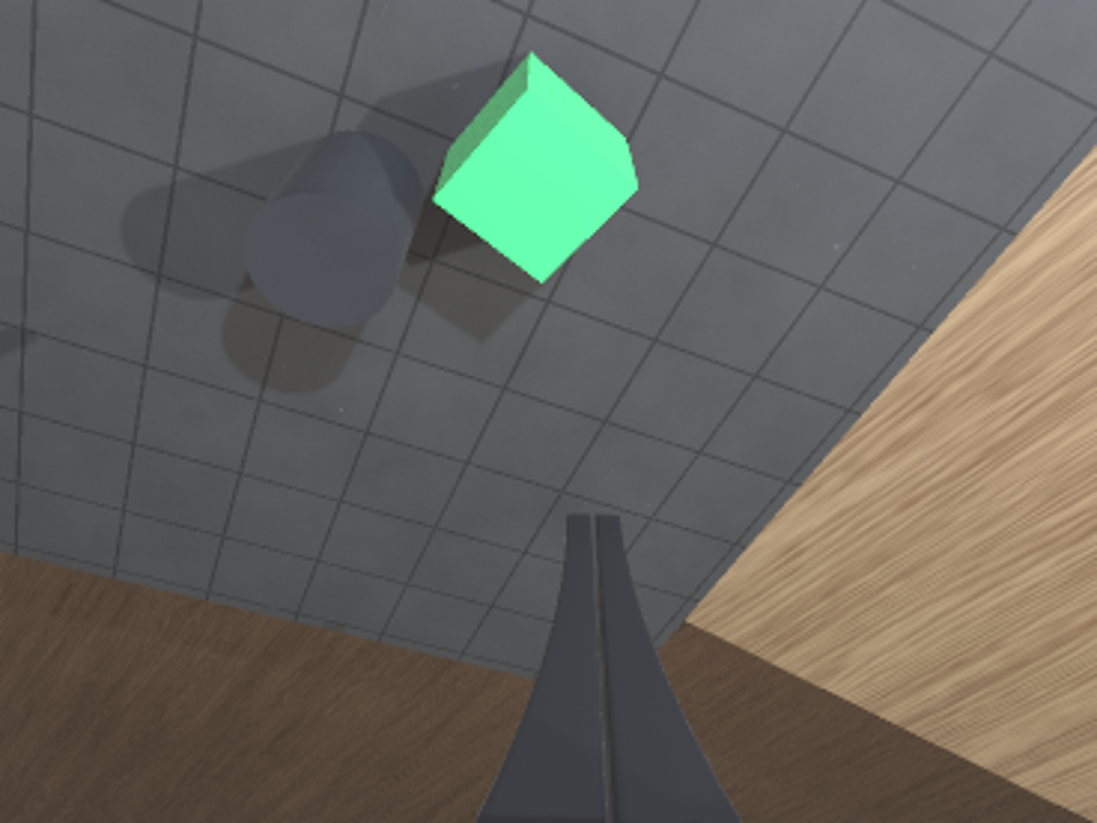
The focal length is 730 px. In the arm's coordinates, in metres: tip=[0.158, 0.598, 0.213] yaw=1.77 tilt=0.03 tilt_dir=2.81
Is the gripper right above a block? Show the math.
Block: pixel (538, 171)
Where the gripper would land: (572, 213)
Offset right in the image ≈ -0.012 m
Offset up in the image ≈ 0.016 m
Image right, in the arm's axes = (cos(yaw), sin(yaw)) = (cos(1.77), sin(1.77)) = (-0.198, 0.980)
Image up, in the arm's axes = (-sin(yaw), cos(yaw)) = (-0.980, -0.198)
Move = offset right × image right + offset up × image up = -0.012 × (-0.198, 0.980) + 0.016 × (-0.980, -0.198) = (-0.013, -0.015) m
New position = tip + move = (0.158, 0.598) + (-0.013, -0.015) = (0.145, 0.583) m
Distance to move = √((-0.013)² + (-0.015)²) = 0.01985 m
Lined up (within 0.02 m)? 0.01985 < 0.02, so yes
